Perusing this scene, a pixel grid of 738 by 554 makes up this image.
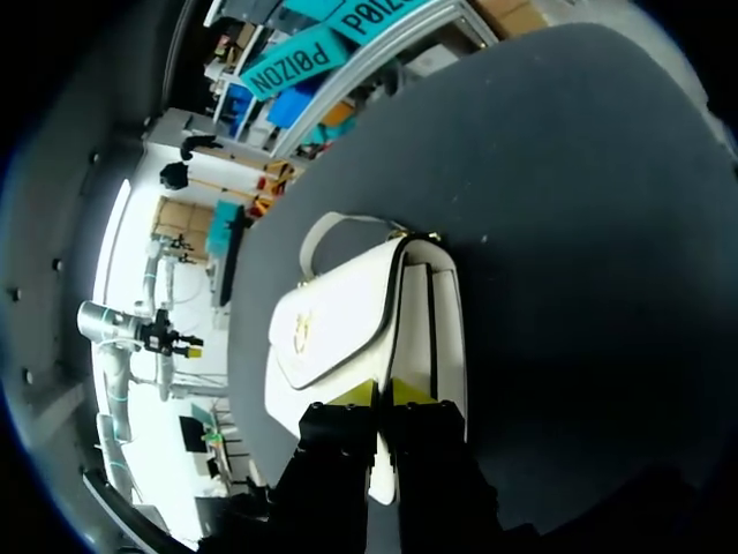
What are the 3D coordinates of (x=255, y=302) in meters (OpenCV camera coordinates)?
(-0.301, 0.037, 0.527)

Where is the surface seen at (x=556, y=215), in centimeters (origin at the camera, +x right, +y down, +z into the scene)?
(10.0, -4.1, 11.0)

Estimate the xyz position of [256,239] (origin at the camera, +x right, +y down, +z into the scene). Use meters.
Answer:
(-0.373, -0.142, 0.650)

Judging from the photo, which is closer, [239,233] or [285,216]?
[285,216]

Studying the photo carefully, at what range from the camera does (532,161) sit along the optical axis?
4.83 inches

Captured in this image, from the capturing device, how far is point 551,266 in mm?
111

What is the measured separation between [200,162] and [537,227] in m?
3.909

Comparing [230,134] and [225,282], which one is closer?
[225,282]

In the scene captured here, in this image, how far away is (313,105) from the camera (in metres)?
0.673

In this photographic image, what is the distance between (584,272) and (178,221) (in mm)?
3823

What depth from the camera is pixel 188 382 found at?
1564mm

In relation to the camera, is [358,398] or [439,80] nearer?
[358,398]

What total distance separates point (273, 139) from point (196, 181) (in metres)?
1.350

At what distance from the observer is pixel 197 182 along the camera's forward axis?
7.633 feet

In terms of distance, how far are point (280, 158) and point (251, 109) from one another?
2461 millimetres

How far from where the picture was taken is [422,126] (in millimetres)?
204

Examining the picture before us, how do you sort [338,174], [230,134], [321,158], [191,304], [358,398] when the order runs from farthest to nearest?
[230,134]
[191,304]
[321,158]
[338,174]
[358,398]

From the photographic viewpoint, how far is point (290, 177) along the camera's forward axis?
3.046 m

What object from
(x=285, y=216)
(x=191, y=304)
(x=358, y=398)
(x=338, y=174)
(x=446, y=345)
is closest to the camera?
(x=358, y=398)

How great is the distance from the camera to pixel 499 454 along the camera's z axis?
10.8cm

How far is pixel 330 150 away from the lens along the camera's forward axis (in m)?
0.360

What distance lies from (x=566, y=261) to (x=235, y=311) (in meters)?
0.897

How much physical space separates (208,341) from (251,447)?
7.426ft
